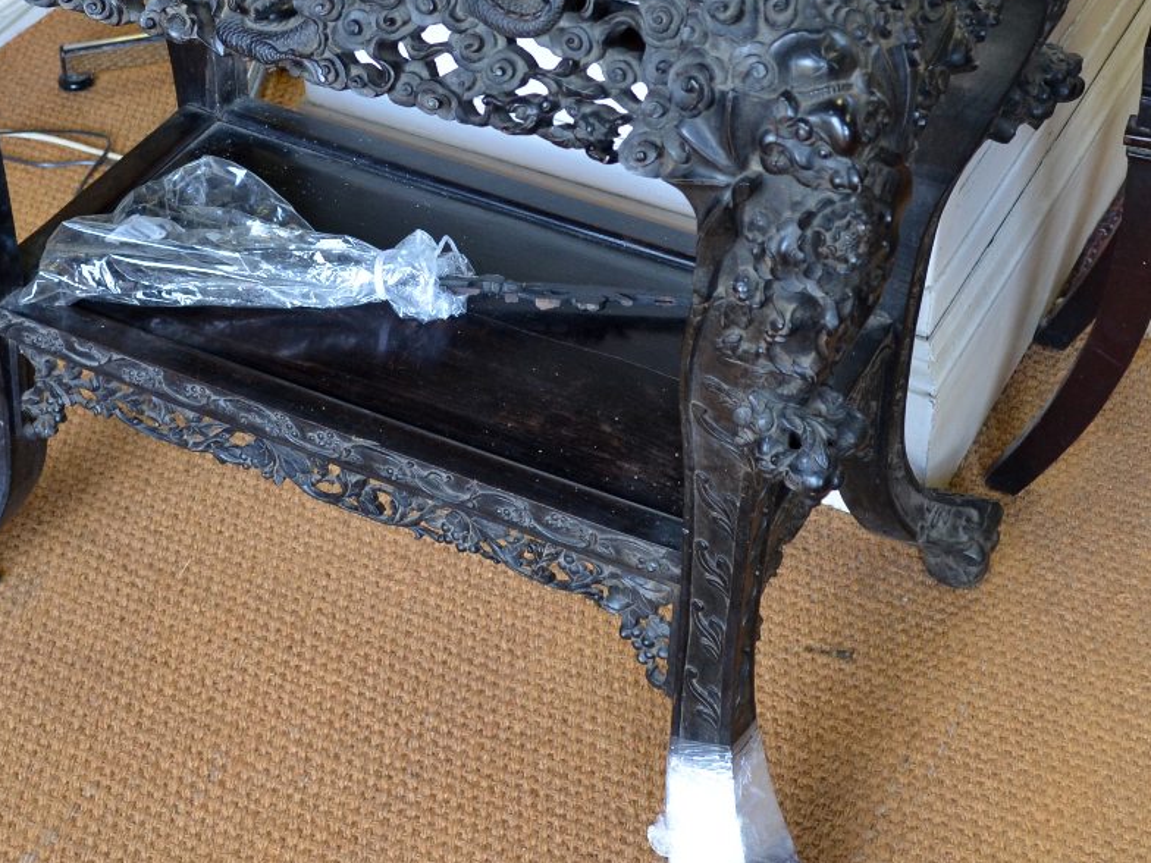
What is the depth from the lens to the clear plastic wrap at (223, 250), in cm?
147.5
